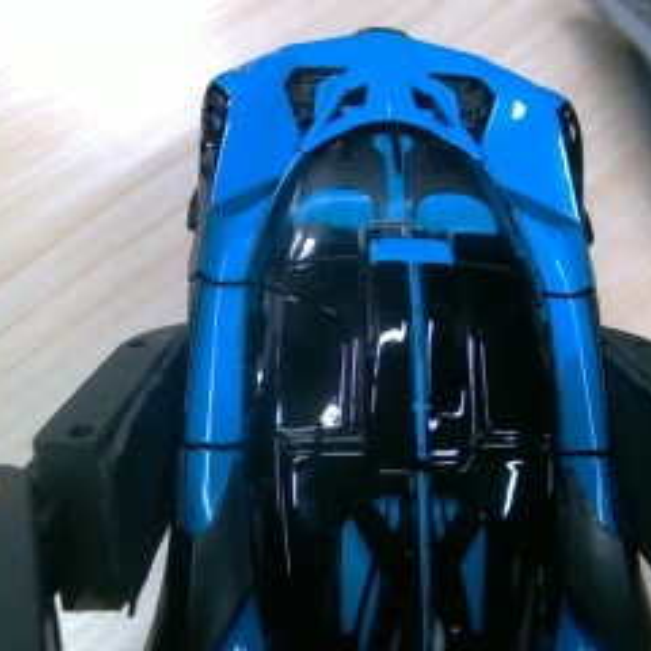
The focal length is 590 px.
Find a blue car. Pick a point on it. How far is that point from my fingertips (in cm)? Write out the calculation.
Where the fingertips would meet: at (376, 364), depth ≈ 11.4 cm
Blue car: at (394, 522), depth ≈ 7.1 cm
Forward = object depth - fingertip depth = 7.1 - 11.4 = -4.3 cm
Right of the fingertips ≈ -0.1 cm
Down from the fingertips ≈ 1.6 cm
Total distance = √(forward² + right² + down²) = √((-4.3)² + (-0.1)² + 1.6²) = 4.6 cm
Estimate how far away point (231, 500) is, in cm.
7.5
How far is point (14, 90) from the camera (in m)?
0.169
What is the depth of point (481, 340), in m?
0.078
